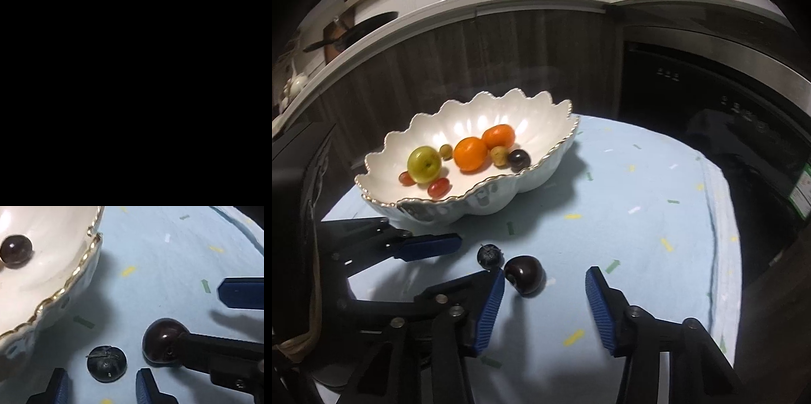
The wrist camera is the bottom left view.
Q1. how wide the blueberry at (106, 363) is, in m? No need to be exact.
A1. About 0.02 metres.

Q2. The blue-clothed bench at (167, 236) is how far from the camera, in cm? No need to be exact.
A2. About 22 centimetres.

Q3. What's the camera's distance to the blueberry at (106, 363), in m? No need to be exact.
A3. About 0.13 metres.

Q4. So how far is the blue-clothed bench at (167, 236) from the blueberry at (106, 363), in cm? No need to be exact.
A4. About 15 centimetres.

